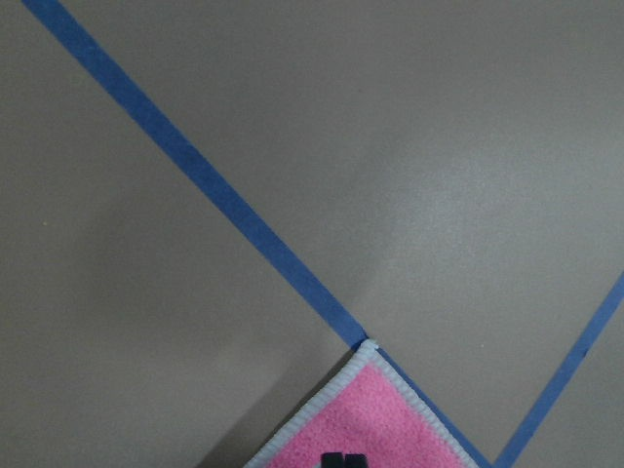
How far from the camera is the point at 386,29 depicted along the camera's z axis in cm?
21.2

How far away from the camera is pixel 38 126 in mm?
167

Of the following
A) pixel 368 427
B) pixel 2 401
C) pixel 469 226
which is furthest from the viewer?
pixel 469 226

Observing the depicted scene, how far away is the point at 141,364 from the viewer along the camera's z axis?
175 mm

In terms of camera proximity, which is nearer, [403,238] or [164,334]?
[164,334]

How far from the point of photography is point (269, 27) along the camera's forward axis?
195 mm

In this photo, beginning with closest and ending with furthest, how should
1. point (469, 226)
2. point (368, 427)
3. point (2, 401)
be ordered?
point (2, 401)
point (368, 427)
point (469, 226)

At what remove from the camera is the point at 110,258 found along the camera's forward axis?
173mm

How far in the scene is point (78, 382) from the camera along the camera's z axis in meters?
0.168

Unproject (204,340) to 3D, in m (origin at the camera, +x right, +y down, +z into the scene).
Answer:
(-0.043, 0.042, 0.182)

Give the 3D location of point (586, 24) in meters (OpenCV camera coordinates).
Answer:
(0.152, -0.117, 0.249)

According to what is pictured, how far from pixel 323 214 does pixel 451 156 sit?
0.072 metres

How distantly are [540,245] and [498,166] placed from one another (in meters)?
0.047

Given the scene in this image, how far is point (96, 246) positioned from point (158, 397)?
63 mm

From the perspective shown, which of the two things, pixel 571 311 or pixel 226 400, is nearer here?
pixel 226 400

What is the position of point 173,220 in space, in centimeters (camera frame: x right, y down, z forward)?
(-5.5, -0.6, 18.0)

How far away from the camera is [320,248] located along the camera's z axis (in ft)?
0.651

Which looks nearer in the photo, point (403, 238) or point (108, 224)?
point (108, 224)

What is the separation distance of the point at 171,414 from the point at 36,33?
0.154 meters

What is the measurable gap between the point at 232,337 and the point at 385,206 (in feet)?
0.294

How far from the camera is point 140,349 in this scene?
0.175 meters

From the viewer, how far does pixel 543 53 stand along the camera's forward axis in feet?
0.784

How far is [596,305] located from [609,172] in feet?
0.244
